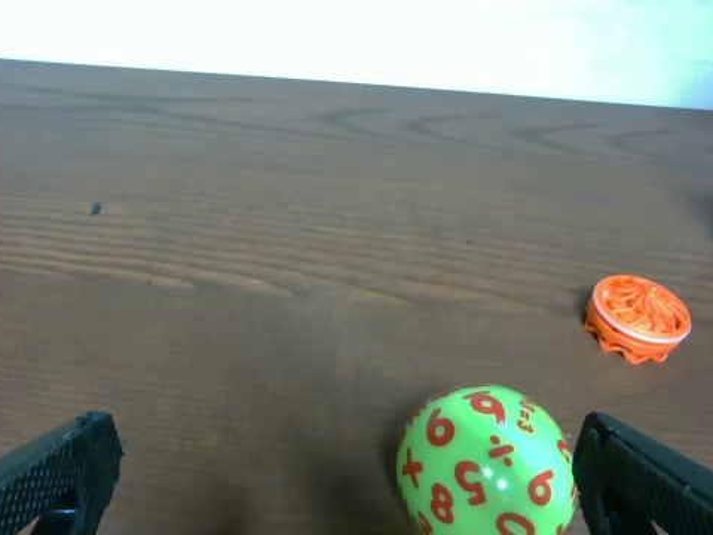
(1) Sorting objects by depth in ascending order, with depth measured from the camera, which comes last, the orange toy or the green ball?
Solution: The orange toy.
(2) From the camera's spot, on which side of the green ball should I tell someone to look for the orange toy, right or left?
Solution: Right.
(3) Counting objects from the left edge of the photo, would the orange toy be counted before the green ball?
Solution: No.
